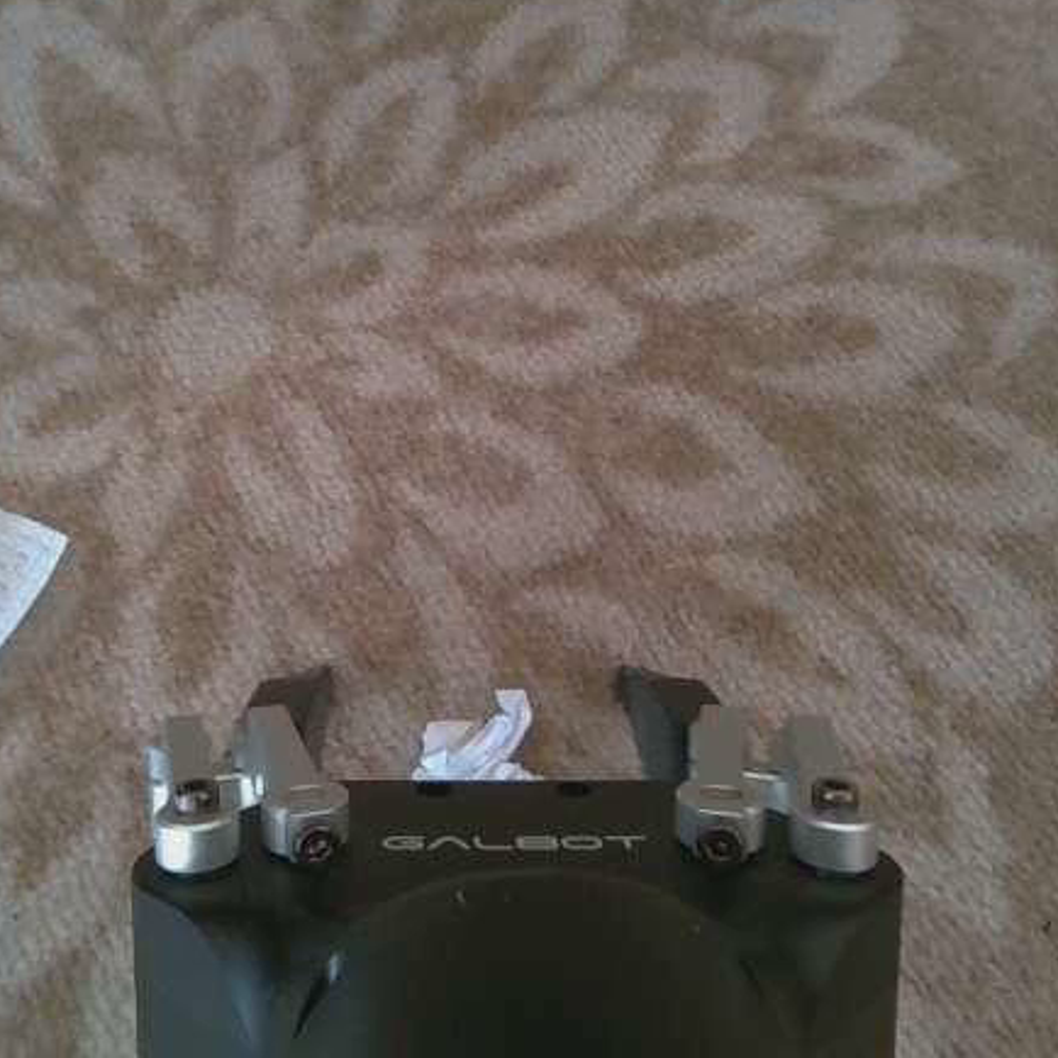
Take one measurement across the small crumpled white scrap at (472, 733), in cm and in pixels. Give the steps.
True span ≈ 2.4 cm
Opposite edges: (425, 733), (525, 733)
Apparent span = 525 − 425 = 100 px
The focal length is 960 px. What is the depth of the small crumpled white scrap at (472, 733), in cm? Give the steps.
Distance from the camera = focal length × true span ÷ apparent span = 960 × 2.4 ÷ 100 = 23.0 cm
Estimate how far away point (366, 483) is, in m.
0.248
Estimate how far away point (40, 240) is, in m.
0.270
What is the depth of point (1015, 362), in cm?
26.4
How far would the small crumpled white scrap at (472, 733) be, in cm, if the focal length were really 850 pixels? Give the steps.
Distance from the camera = focal length × true span ÷ apparent span = 850 × 2.4 ÷ 100 = 20.4 cm
